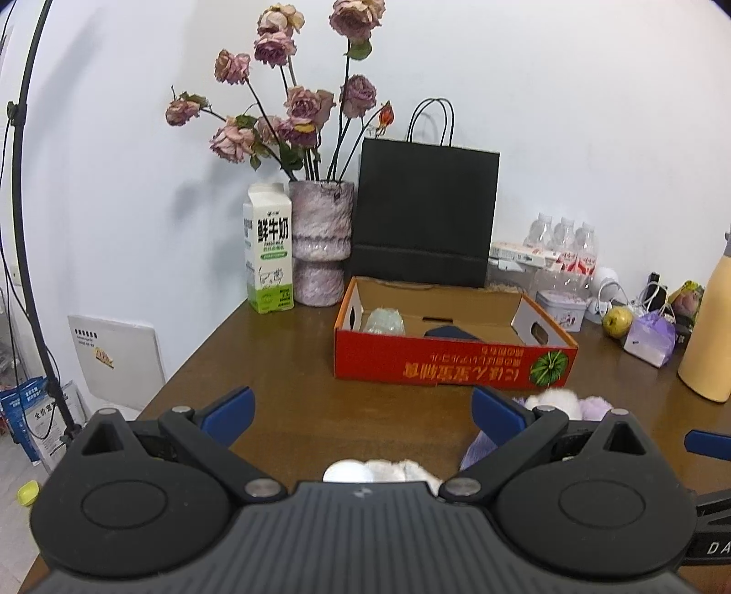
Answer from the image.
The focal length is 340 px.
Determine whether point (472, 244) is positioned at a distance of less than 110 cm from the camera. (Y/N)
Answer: Y.
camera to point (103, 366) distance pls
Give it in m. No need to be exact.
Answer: 0.89
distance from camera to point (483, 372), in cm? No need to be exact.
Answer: 41
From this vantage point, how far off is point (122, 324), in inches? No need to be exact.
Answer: 33
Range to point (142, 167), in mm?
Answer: 683
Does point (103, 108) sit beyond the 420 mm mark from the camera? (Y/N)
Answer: Y.
